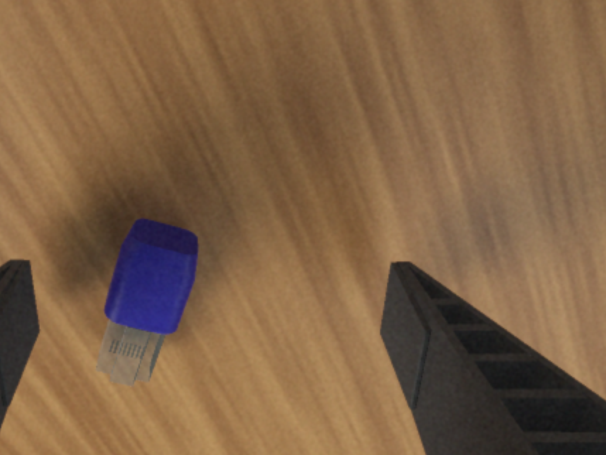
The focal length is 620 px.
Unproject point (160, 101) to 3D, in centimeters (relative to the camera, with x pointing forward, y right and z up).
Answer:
(11.2, -2.6, 2.3)

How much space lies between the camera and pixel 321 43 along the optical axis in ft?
0.369

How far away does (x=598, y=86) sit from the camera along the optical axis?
126 mm

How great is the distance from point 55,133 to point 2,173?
14 millimetres

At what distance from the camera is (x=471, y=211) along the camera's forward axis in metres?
0.134

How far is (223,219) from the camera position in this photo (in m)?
0.126

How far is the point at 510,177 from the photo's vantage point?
0.433ft

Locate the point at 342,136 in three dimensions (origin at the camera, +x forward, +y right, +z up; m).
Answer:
(0.122, 0.007, 0.018)

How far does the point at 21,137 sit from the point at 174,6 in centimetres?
3.8

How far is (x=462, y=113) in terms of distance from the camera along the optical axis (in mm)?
124

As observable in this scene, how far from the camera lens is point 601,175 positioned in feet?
0.444

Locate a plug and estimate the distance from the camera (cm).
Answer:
[146, 298], 11.7 cm

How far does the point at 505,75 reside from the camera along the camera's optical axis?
0.122 metres
